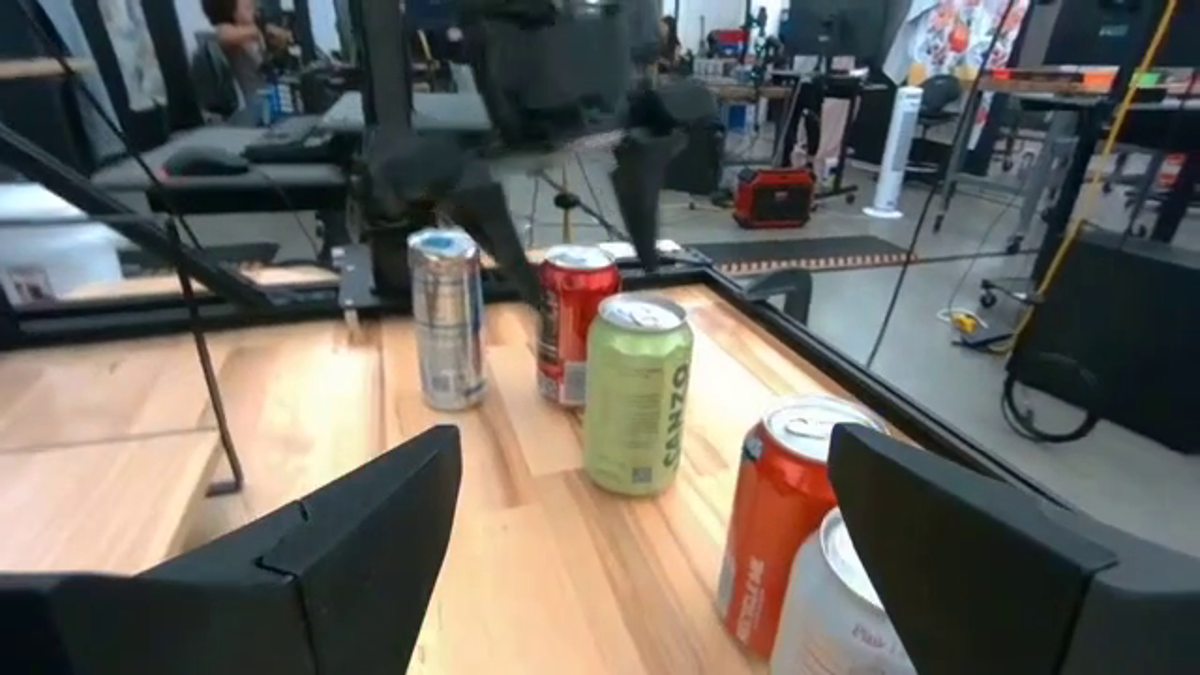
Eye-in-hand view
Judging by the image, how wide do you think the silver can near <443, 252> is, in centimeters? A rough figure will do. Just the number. 5
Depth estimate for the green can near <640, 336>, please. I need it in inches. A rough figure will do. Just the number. 14
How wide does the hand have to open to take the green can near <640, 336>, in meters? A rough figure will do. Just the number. 0.06
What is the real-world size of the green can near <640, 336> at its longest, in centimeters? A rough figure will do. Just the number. 13
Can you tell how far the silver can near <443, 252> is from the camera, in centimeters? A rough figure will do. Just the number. 44
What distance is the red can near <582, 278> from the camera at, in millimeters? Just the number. 446
